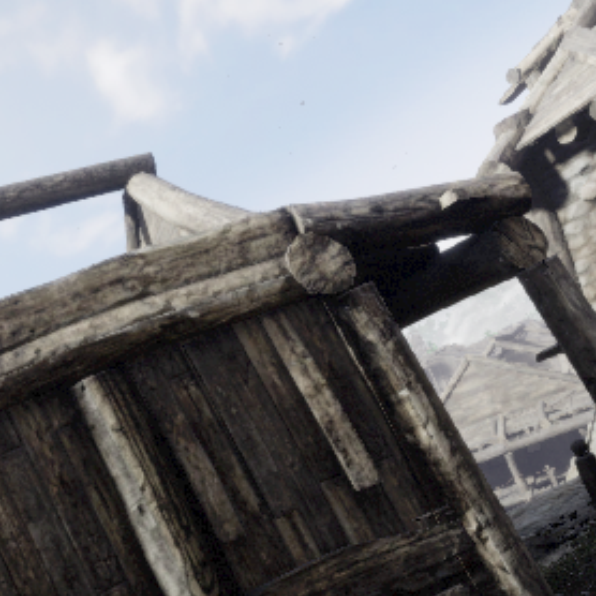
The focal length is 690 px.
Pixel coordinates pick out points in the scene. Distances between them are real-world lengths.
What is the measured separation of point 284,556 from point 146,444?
4.61ft

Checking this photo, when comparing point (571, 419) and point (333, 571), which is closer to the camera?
point (333, 571)

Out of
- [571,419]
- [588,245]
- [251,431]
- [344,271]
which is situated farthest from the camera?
[571,419]

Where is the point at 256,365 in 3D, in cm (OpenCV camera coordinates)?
(-36, 58, 567)

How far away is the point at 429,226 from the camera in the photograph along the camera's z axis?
21.6 ft

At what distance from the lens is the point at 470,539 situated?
18.6 ft

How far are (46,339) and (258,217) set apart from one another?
2078 millimetres

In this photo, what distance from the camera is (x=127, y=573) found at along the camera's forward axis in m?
4.82

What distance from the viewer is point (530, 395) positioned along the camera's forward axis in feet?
105

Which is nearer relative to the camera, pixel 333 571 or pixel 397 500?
pixel 333 571

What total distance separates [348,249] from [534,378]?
2771 centimetres

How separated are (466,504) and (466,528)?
0.21m

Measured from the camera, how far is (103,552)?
4813 mm

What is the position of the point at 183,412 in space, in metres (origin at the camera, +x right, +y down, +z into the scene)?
(-0.92, 0.92, 5.32)

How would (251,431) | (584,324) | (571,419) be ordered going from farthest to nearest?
(571,419) > (584,324) > (251,431)

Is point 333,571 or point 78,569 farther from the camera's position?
point 333,571

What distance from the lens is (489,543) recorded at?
5.66 metres

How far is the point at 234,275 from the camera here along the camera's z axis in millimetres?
5790

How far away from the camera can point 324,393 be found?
5669mm

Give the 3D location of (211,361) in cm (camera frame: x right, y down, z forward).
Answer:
(-72, 54, 555)

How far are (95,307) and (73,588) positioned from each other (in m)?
2.17

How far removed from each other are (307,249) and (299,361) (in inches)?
37.7

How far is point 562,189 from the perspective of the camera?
34.4 ft
